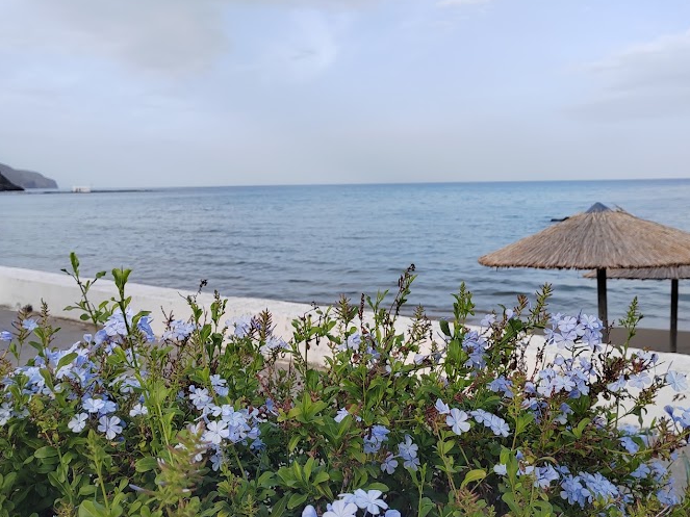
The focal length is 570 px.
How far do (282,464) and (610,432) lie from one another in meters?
0.89

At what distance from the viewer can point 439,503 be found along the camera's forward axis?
3.99 feet

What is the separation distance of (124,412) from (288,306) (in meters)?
3.65

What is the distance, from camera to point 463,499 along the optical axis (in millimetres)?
979

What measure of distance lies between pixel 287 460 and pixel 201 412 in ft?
0.94

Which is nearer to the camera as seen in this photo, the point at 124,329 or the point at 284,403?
the point at 284,403

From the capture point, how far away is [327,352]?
473cm

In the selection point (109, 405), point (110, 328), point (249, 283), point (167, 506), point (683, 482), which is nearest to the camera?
point (167, 506)

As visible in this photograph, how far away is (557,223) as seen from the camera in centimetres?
678

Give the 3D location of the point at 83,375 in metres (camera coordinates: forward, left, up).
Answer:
(1.49, 0.67, -0.30)

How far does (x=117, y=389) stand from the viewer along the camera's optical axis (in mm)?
1572

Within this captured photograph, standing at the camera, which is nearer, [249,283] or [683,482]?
[683,482]

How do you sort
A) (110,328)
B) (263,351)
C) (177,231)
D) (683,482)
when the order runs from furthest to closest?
(177,231), (683,482), (263,351), (110,328)

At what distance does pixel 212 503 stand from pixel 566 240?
5.81 m

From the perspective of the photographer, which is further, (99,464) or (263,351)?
(263,351)

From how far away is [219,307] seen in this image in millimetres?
1749

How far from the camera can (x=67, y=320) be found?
625 cm

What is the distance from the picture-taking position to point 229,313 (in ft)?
17.2

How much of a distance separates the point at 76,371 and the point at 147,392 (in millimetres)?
324

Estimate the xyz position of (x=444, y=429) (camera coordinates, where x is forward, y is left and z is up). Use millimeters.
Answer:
(1280, -226, -387)

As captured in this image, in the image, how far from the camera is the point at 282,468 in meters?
1.11

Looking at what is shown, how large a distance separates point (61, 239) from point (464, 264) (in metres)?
23.3

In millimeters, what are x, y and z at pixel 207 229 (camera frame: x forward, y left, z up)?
(38141, 9003, 1880)
